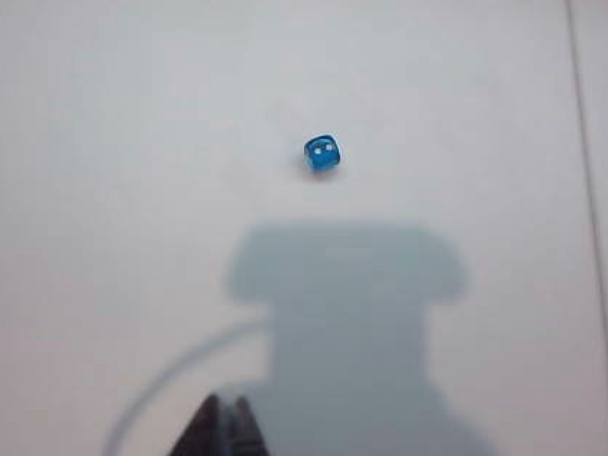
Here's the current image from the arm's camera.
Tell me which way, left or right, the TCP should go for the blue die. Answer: right
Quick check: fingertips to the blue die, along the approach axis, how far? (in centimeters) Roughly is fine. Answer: approx. 16 centimetres
